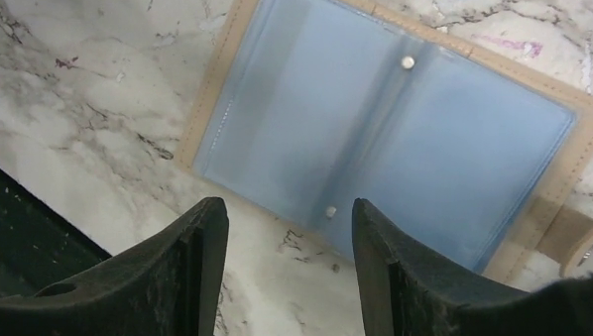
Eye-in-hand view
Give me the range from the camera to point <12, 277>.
It's about 253 mm away.
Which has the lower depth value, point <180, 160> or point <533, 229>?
Point <533, 229>, by the look of it.
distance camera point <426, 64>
Looks like 174 mm.
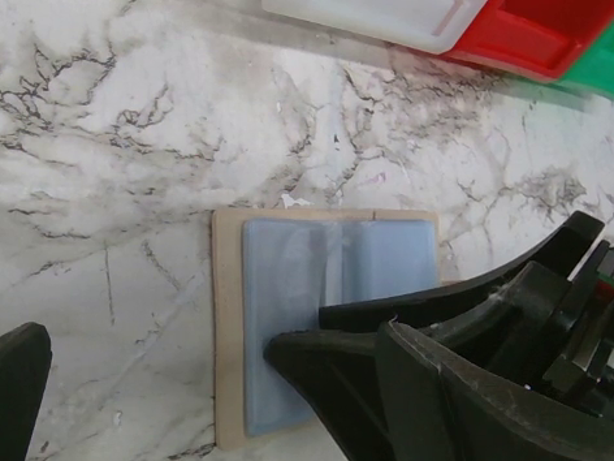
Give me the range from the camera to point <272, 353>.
It's about 240 mm away.
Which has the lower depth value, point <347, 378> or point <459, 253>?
Point <347, 378>, by the look of it.
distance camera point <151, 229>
Looks like 217 mm.
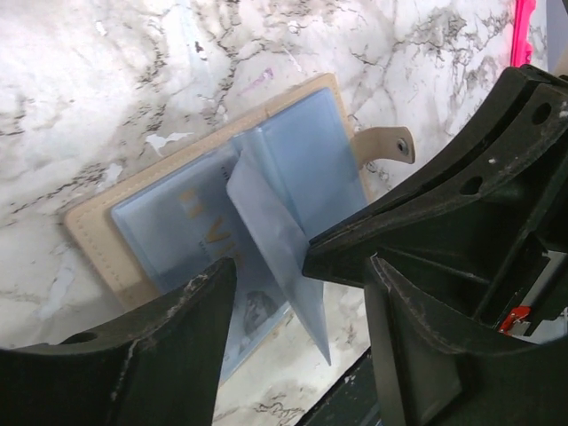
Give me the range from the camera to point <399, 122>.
It's about 280 mm away.
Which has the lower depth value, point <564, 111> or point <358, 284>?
Point <564, 111>, by the look of it.
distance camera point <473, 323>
Looks like 80 mm.
